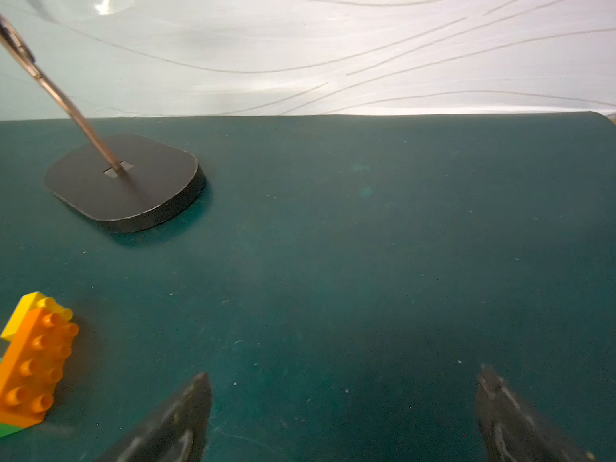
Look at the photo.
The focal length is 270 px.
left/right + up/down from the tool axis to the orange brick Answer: 0.198 m to the left, 0.072 m down.
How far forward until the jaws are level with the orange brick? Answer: Approx. 0.044 m.
